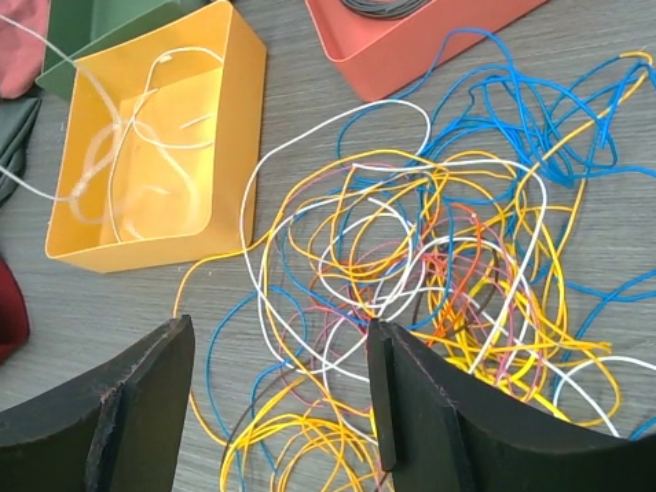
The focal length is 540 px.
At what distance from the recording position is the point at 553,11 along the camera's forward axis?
14.89 inches

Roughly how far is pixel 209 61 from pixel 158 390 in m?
0.443

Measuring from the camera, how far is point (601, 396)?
0.969 feet

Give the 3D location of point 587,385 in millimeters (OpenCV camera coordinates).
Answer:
(142, 77, 300)

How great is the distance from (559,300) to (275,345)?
19.1cm

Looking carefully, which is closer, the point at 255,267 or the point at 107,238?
the point at 255,267

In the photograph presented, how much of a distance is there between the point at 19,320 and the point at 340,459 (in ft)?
1.240

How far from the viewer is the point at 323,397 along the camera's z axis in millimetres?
361

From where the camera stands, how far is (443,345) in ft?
1.107

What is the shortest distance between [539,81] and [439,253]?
0.132m

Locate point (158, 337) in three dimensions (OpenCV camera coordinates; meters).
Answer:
(-0.039, 0.021, 0.121)

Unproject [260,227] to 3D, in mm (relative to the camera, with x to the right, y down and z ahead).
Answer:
(-54, -15, 429)

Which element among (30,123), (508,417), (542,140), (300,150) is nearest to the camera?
(508,417)

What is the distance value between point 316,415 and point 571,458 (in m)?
0.328

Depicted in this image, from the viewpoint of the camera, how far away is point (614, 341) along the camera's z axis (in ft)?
0.988

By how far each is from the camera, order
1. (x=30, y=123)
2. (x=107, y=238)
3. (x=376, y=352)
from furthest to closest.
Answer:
(x=30, y=123) → (x=107, y=238) → (x=376, y=352)

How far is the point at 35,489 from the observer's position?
0.186 feet

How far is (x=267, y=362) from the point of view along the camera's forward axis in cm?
39.0

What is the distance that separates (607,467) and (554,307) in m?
0.294

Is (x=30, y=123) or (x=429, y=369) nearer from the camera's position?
(x=429, y=369)

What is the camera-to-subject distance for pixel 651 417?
0.930 ft

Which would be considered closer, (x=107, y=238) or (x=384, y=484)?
(x=384, y=484)

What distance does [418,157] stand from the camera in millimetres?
379
